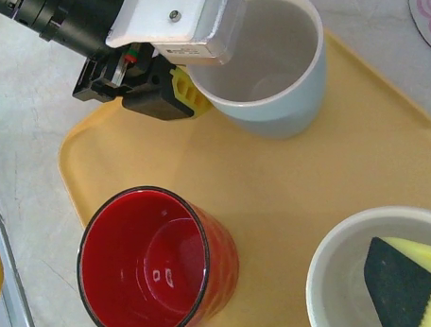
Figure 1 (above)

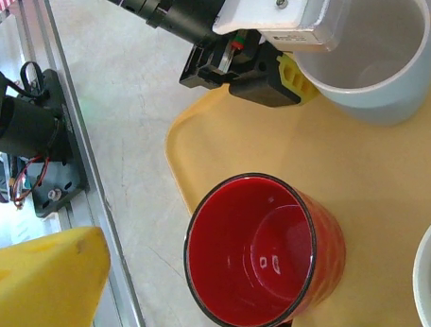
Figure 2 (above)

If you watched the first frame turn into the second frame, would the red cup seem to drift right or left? right
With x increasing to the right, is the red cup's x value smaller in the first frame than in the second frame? yes
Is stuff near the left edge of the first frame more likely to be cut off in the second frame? no
